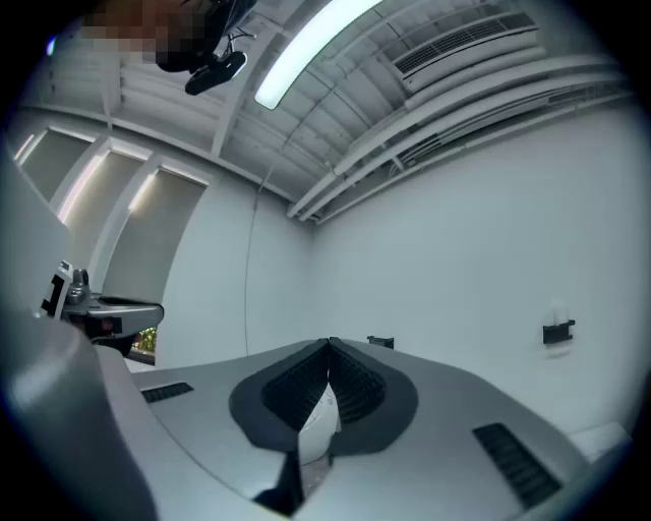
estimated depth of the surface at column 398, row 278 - 114.3 cm
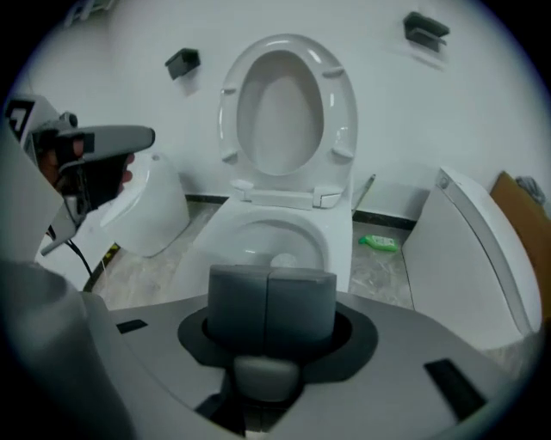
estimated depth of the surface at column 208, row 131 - 64.8 cm
